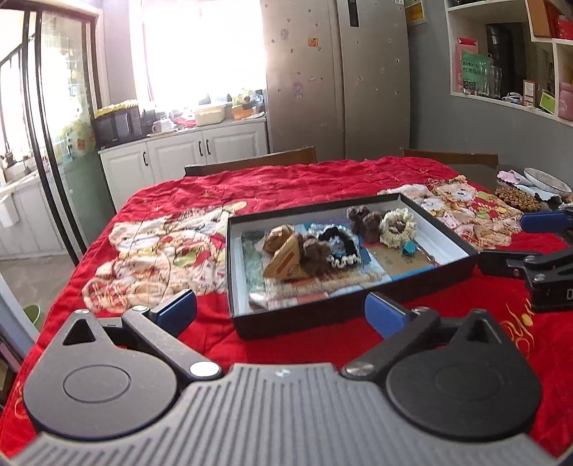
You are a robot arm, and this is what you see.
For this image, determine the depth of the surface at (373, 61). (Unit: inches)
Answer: Estimated at 51.9 in.
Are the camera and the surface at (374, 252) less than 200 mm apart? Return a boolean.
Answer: False
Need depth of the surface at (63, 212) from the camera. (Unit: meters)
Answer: It's 1.400 m away.
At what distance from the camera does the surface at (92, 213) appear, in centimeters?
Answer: Maybe 182.5 cm.
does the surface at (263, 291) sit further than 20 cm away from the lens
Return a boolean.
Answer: True
